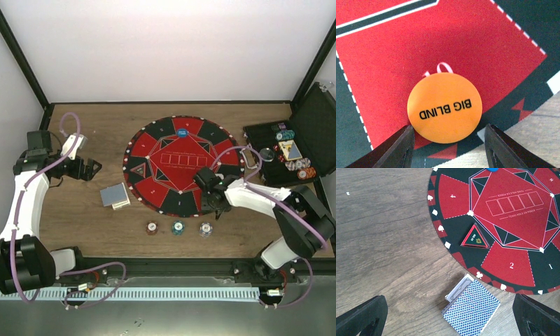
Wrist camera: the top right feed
wrist cam up-down from the tool axis to the orange button disc at pixel [444, 106] (inches; use signs: + is up) ... 0.8
